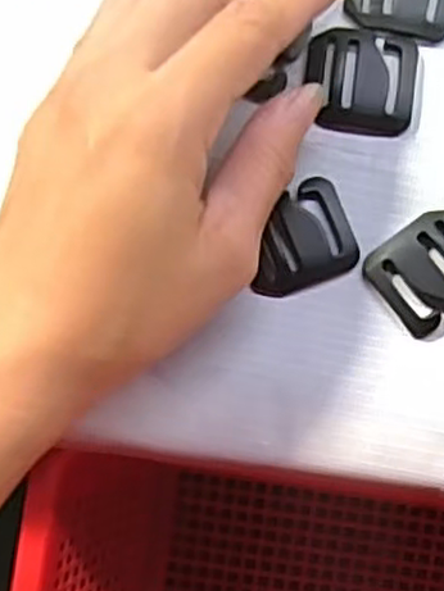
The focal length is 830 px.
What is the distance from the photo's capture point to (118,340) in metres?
0.22

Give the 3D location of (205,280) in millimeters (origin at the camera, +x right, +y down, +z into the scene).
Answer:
(-4, -4, 229)

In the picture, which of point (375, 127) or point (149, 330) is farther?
point (375, 127)

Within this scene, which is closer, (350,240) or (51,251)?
(51,251)

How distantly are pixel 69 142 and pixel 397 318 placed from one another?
0.360 feet

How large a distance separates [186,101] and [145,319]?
0.183 ft

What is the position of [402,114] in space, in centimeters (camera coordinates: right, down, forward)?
(5.8, -5.7, 26.9)

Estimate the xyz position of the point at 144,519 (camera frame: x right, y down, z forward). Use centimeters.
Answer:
(-3.7, 10.9, 40.1)

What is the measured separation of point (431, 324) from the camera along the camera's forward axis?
259 mm

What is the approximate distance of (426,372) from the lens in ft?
0.84

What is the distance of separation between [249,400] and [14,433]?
72 mm

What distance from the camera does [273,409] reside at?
10.20 inches

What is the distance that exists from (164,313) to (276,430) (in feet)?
0.19

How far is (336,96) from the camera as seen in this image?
0.27 meters

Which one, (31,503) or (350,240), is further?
(31,503)

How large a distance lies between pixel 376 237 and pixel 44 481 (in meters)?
0.15

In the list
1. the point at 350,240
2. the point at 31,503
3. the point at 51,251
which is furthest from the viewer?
the point at 31,503

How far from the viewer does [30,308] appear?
22.2cm

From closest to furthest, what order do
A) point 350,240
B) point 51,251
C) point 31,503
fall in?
point 51,251, point 350,240, point 31,503

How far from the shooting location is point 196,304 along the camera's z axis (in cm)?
23.0

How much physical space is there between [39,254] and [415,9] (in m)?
0.14

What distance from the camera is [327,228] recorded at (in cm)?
26.4

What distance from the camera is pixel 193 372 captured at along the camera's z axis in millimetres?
260
